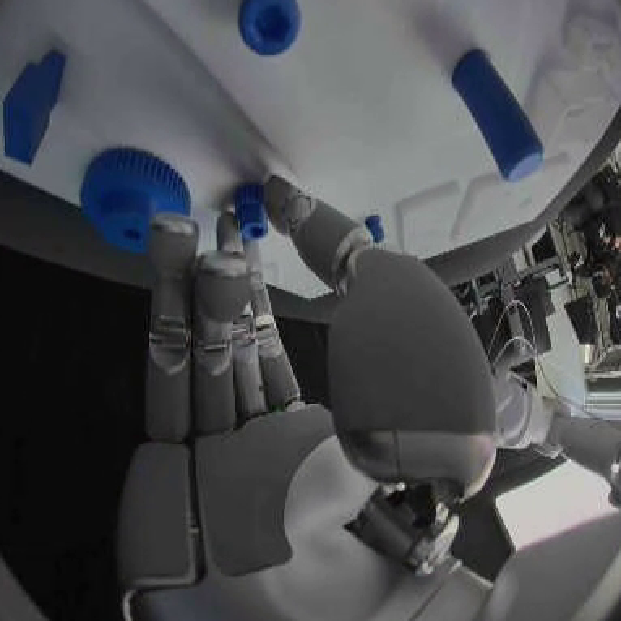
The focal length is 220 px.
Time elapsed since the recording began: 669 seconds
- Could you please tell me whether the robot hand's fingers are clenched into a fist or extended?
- Extended, not clenched
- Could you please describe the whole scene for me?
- A grey robotic hand reaches towards a pale surface with several blue parts on it, including a large toothed wheel and a cylinder. The thumb and fingertips are close to a small blue ridged part. Dark areas and some cluttered equipment are visible in the background.
- Quick one: depth of the blue gear seen at (133, 195) in inches?
- ~2.9 in
- Tell me the distance from the viewpoint to the point at (500, 239). I need it in inches.
- ~11.0 in
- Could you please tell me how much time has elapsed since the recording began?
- 669 seconds
- Give me the difference in range between the point at (458, 188) and the point at (286, 172), the first being farther. I need it in inches.
- ~1.0 in
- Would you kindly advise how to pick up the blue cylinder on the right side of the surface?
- Grip it gently around the middle of its sides with the thumb and fingers, then lift it steadily.
- Estimate the distance from the camera to the small blue peg seen at (253, 206). I need it in inches.
- ~4.2 in
